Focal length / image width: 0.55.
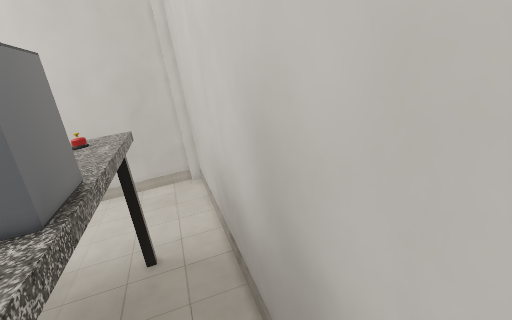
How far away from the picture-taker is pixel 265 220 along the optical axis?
76.3 cm

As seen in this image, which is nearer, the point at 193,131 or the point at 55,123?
the point at 55,123

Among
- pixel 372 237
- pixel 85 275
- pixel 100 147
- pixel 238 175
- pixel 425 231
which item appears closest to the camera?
pixel 425 231

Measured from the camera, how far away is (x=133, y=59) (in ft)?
8.304

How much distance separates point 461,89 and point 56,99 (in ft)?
9.603

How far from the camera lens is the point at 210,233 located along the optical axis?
183.2 centimetres

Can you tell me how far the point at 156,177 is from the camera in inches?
111.35

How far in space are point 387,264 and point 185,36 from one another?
1.503m

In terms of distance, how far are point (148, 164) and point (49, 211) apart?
7.822 ft

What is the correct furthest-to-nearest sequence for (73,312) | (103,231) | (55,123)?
1. (103,231)
2. (73,312)
3. (55,123)

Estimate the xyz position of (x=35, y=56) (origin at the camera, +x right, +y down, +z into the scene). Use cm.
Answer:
(-45.8, -21.5, 59.6)

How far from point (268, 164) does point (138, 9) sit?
2476mm

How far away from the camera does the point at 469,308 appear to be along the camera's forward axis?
0.214 meters

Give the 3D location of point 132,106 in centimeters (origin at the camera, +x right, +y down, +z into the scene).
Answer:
(-112.8, -48.9, 261.6)

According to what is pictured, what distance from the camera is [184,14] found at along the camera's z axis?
4.379 ft

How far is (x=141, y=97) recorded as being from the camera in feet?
8.602

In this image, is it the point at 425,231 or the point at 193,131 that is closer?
the point at 425,231

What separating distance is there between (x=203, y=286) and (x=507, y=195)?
4.569ft

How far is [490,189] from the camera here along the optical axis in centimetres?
17.9

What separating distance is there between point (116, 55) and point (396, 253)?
276.9 cm

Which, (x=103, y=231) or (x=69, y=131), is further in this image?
(x=69, y=131)

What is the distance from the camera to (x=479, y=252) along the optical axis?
0.642 ft

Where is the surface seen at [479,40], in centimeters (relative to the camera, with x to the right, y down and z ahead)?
(12.9, -6.9, 16.5)
